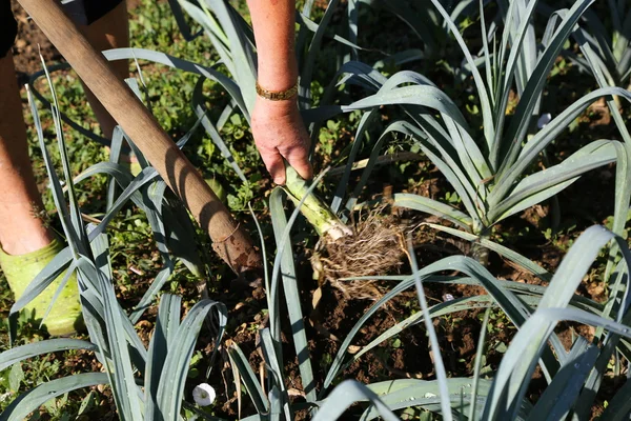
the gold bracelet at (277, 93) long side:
0.06 meters
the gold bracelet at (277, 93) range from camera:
1.41 meters
